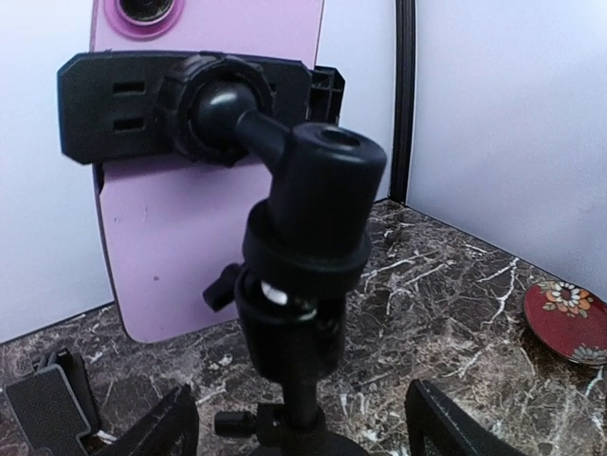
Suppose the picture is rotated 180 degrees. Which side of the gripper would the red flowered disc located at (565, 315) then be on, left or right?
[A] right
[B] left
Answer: B
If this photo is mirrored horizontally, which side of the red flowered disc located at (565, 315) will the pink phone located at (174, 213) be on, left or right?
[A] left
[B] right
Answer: B
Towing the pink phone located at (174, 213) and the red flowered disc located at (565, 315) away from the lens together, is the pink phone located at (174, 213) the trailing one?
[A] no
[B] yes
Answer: B
